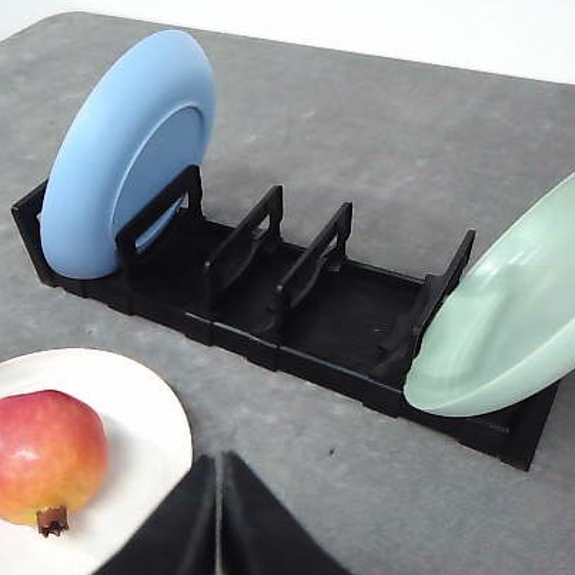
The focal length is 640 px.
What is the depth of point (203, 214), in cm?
60.1
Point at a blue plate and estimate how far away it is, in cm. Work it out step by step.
Pixel: (141, 126)
Edge pixels: (45, 255), (203, 53)
Size in the image = sqrt((203 - 45)**2 + (255 - 53)**2) = 256 px
True size ~ 18.2 cm
Depth = focal length * true size / size in the image = 640 * 18.2 / 256 = 45.5 cm
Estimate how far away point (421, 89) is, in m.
0.713
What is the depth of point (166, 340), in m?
0.495
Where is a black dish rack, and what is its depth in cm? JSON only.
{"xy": [313, 314], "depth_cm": 48.6}
